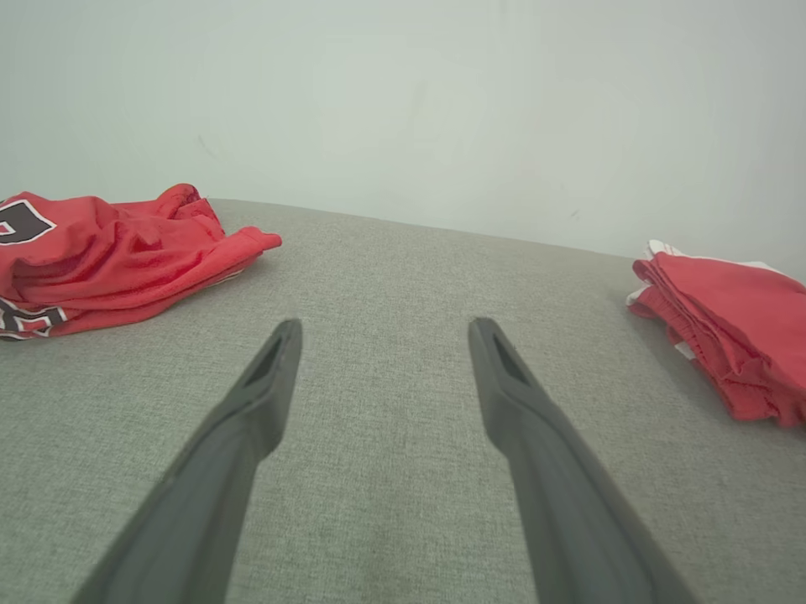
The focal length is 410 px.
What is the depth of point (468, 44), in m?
0.530
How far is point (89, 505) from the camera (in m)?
0.177
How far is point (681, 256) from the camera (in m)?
0.315
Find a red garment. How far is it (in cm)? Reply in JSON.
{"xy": [64, 267], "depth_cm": 24.0}
